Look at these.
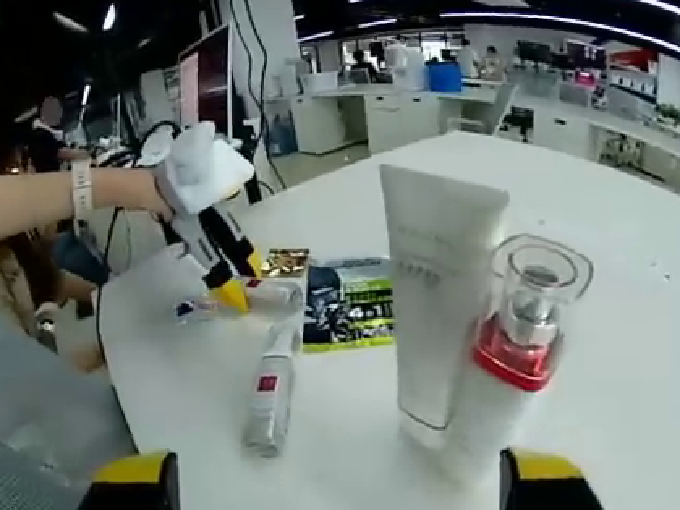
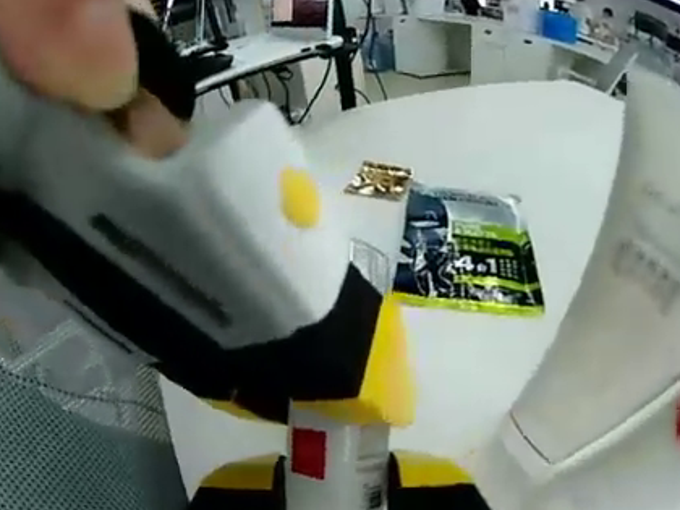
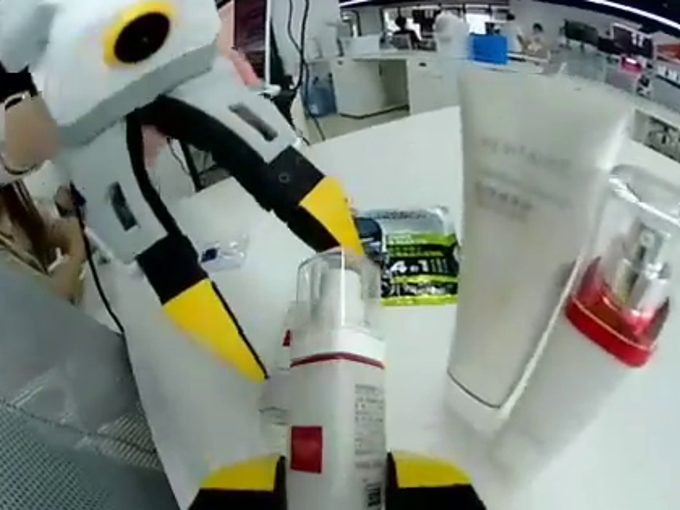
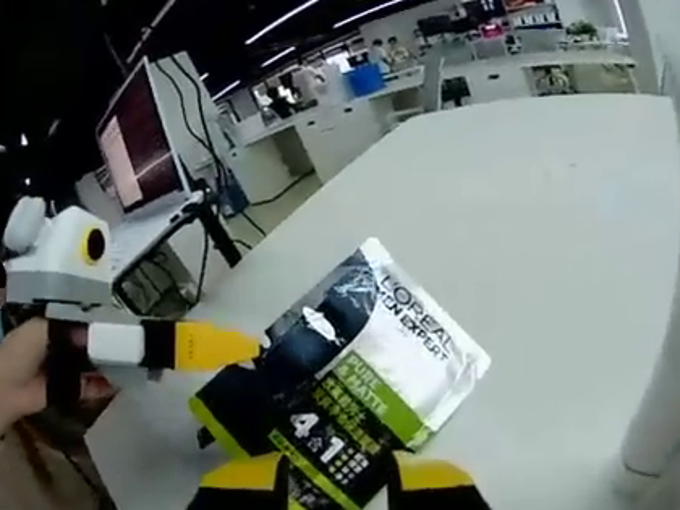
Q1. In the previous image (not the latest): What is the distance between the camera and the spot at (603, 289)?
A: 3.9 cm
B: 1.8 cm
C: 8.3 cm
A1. C

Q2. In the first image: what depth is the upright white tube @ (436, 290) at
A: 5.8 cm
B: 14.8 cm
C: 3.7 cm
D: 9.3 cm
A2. B

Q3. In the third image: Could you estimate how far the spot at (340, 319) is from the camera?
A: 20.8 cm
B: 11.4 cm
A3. B

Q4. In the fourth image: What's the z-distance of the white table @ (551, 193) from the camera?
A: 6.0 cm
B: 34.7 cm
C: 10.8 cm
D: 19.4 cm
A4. B

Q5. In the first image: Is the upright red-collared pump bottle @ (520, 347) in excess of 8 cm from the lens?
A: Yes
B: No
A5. A

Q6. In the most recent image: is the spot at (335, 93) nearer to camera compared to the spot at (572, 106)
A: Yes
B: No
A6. B

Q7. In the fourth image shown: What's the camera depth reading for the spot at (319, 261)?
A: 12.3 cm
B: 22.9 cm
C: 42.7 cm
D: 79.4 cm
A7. C

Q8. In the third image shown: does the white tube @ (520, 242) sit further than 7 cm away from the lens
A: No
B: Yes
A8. B

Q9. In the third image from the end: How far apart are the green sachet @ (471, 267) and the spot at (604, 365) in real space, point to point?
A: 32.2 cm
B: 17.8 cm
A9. B

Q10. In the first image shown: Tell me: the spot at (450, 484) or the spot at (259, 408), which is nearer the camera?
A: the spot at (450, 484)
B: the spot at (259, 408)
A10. A

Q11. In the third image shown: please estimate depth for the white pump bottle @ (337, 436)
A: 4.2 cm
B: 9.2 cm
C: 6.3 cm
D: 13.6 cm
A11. B

